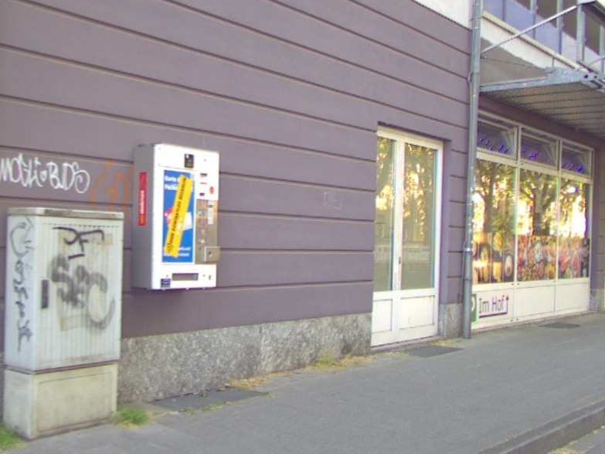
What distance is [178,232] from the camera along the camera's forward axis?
5.62m

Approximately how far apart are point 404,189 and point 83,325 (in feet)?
18.0

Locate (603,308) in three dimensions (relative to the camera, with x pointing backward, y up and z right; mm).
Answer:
(-15960, -1485, 5400)

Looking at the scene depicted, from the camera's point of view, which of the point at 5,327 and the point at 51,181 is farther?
the point at 51,181

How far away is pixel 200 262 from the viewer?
5811 millimetres

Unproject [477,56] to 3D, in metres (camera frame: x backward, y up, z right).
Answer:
(-10.83, 2.13, 2.17)

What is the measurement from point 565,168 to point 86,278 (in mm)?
11230

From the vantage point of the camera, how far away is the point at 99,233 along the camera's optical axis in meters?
4.87

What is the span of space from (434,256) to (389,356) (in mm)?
2163

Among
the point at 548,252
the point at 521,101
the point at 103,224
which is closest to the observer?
the point at 103,224

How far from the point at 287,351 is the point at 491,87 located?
540 cm

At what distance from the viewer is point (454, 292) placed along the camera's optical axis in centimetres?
1046

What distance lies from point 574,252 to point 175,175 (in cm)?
1094

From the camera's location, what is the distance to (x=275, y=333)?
717cm

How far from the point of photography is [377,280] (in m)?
8.94

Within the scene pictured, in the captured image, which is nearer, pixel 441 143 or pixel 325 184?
pixel 325 184

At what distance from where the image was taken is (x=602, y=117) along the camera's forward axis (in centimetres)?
1396

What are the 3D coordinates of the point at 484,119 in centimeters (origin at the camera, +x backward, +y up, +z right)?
(-1261, 155, 263)

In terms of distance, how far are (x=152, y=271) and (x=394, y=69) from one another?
4568 millimetres

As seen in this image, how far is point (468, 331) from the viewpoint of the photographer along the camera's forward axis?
10724mm

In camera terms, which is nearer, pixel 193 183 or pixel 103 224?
pixel 103 224

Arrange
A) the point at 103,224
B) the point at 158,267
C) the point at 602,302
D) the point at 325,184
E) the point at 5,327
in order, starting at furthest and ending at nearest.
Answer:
the point at 602,302 → the point at 325,184 → the point at 158,267 → the point at 103,224 → the point at 5,327

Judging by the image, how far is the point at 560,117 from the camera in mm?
13790
